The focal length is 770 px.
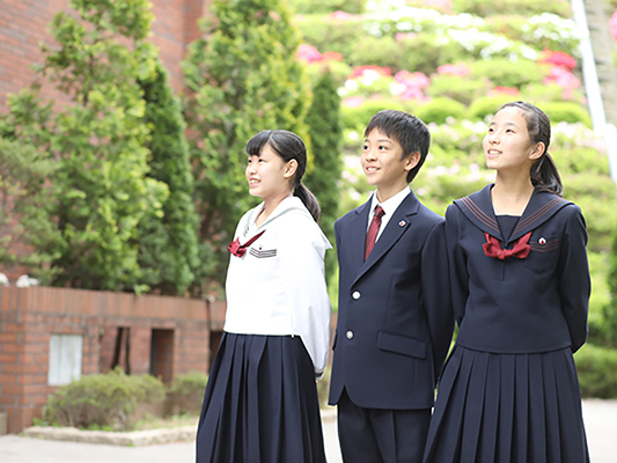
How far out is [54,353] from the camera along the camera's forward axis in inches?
267

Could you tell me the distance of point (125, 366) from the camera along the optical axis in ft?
28.1

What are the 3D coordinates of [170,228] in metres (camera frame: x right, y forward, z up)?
(-1.51, 8.52, 0.03)

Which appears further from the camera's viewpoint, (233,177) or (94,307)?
(233,177)

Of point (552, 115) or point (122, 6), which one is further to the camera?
point (552, 115)

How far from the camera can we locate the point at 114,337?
358 inches

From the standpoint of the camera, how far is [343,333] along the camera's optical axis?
3239 millimetres

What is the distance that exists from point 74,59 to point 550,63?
1809 centimetres

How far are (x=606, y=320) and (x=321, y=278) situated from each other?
40.0ft

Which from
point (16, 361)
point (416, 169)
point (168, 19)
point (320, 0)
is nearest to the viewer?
point (416, 169)

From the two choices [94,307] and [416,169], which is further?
[94,307]

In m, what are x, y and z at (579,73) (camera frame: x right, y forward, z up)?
(8.64, 24.63, 5.04)

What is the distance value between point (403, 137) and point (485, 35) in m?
20.3

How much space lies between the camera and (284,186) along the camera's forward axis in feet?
11.6

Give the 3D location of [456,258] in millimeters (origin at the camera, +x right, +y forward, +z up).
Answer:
(582, 3040, -107)

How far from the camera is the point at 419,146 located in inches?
132

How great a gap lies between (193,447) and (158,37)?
6.61 metres

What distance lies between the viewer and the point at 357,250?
3.31 meters

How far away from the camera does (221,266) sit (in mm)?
9744

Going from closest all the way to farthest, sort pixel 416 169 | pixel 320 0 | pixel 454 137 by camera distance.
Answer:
pixel 416 169, pixel 454 137, pixel 320 0

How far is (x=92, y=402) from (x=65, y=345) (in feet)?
2.27

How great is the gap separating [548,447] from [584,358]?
439 inches

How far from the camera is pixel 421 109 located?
65.6 ft
